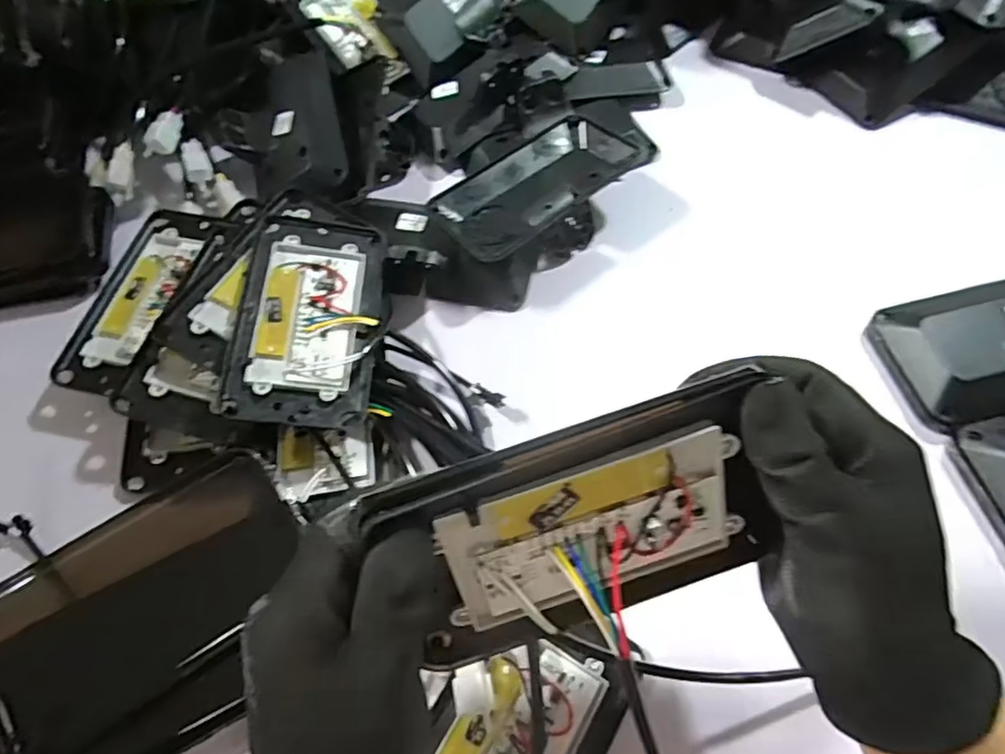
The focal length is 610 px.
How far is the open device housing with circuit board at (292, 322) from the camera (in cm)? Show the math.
Edge pixels: (329, 221), (290, 426)
Actual size ≈ 14.2 cm
Size in pixels = √((329 − 290)² + (426 − 221)²) = 209 px
Depth = focal length × actual size / size in pixels = 610 × 14.2 / 209 = 41.4 cm
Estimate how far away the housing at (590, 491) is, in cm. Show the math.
Edge pixels: (361, 526), (770, 377)
Actual size ≈ 16.4 cm
Size in pixels = √((770 − 361)² + (526 − 377)²) = 435 px
Depth = focal length × actual size / size in pixels = 610 × 16.4 / 435 = 23.0 cm
